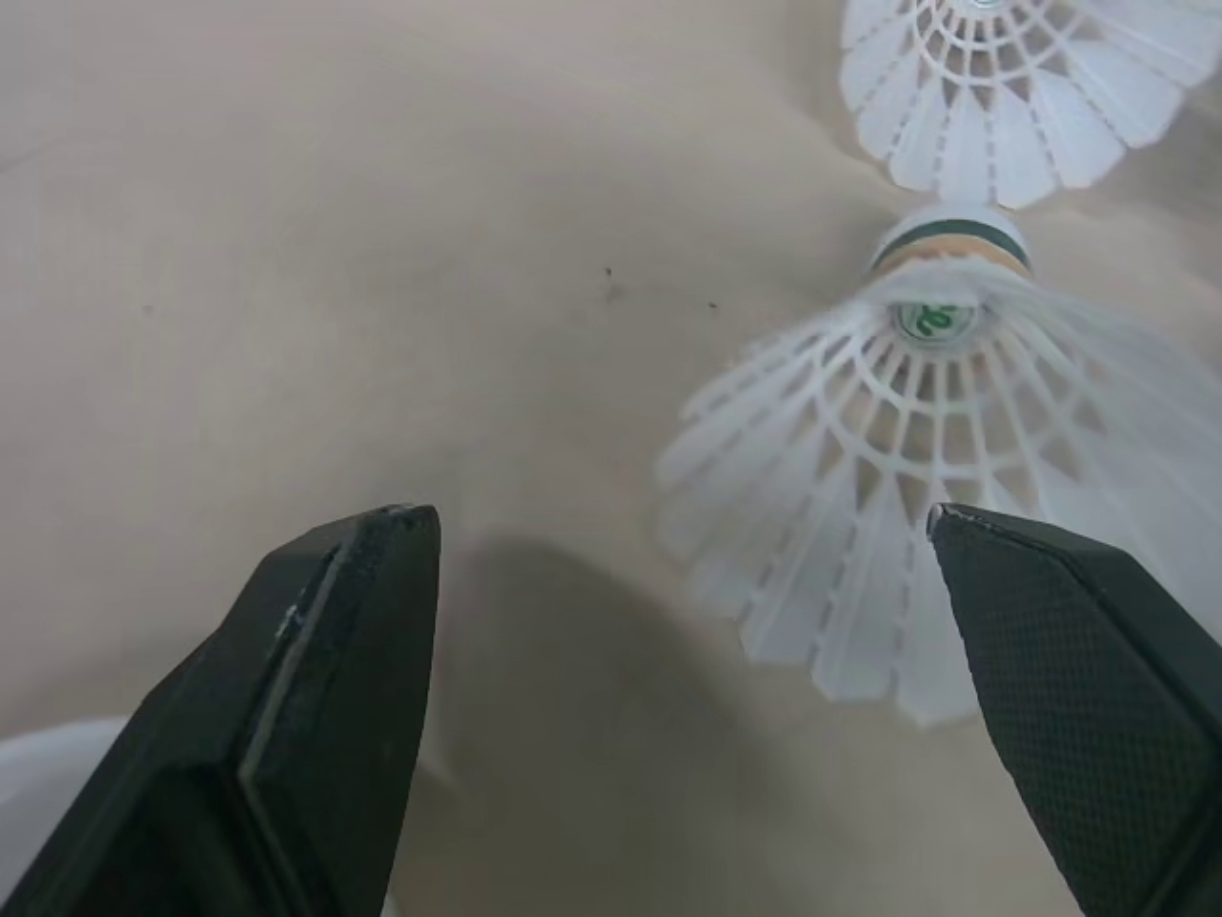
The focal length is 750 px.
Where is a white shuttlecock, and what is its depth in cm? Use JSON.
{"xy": [1003, 104], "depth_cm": 15.2}
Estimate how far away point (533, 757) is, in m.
0.095
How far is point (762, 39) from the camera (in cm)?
18.1
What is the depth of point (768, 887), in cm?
8.8
